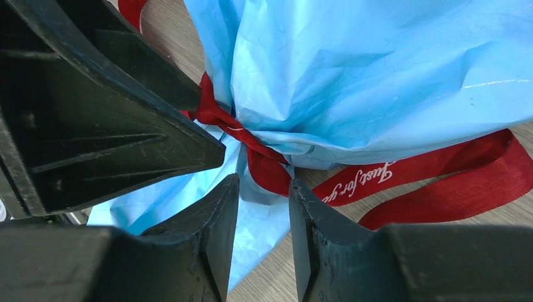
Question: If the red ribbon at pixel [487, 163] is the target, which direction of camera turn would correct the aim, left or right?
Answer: right

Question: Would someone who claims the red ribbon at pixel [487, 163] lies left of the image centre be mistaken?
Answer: yes

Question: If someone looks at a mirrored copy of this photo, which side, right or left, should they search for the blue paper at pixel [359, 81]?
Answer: left

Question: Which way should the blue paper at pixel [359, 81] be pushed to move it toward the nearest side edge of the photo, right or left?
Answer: right

